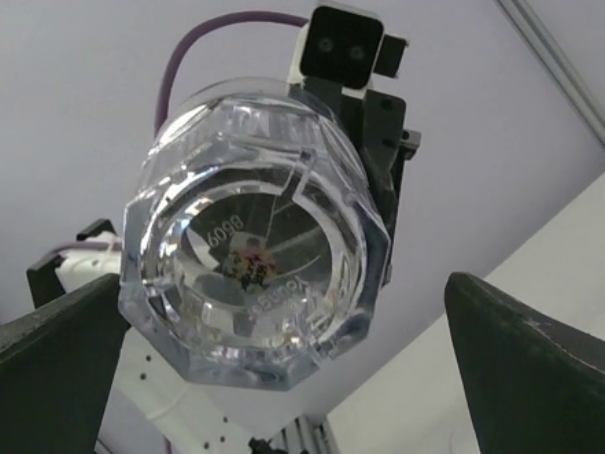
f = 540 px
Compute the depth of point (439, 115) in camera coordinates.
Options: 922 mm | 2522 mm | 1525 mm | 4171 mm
922 mm
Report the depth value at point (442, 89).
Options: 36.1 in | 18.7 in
36.1 in
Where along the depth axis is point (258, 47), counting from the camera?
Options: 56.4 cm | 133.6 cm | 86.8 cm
86.8 cm
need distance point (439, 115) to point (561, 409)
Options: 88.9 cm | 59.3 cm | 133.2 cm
88.9 cm
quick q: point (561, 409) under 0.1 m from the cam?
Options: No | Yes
Yes
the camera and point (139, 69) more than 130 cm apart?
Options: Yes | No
No
